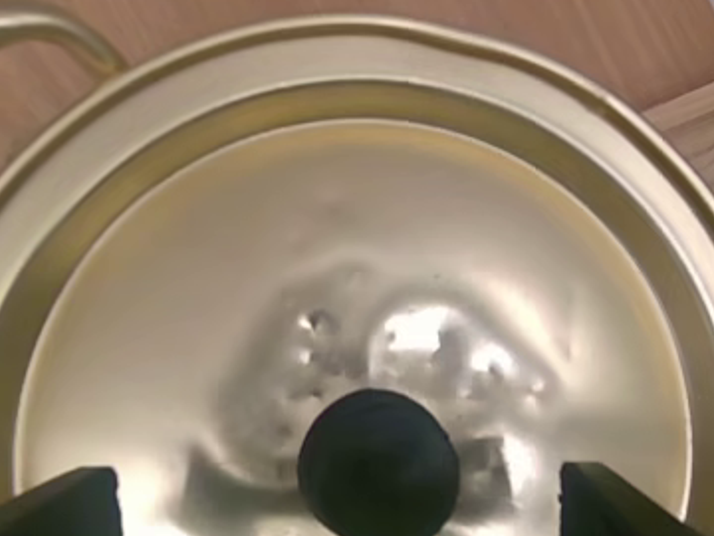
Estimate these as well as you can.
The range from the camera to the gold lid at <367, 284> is 15.4 cm.
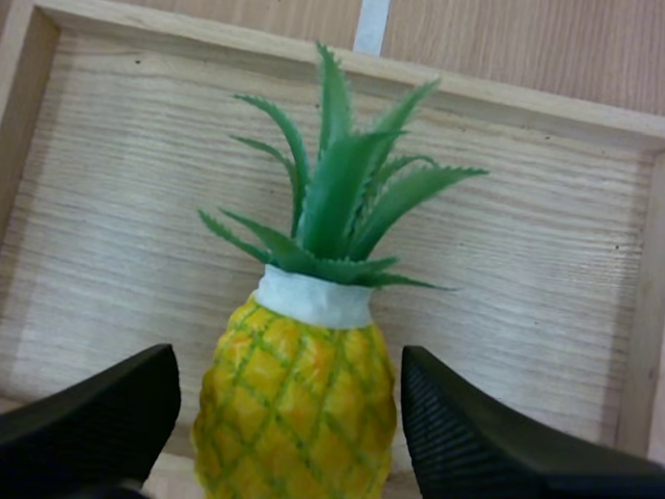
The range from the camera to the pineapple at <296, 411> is 9.7 cm.
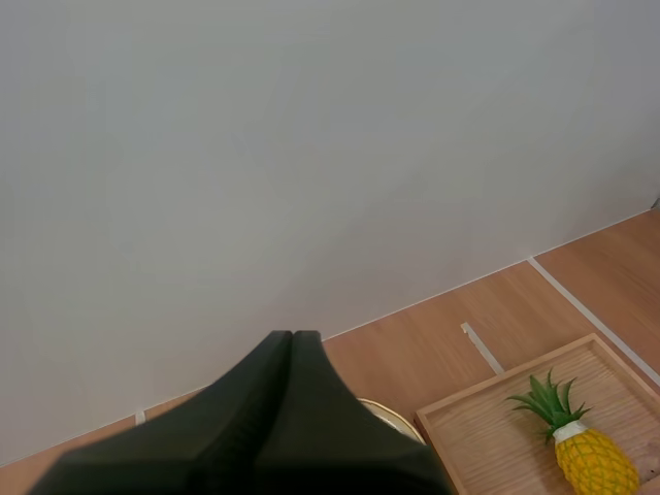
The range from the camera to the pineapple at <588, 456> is 38.3 cm.
